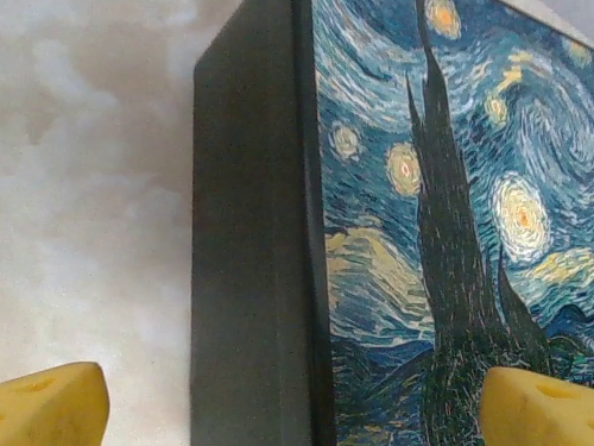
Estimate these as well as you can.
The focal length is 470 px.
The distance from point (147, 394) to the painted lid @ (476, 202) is 5.1in.
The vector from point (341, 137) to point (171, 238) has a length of 3.5in.
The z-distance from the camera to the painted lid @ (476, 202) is 5.8in.
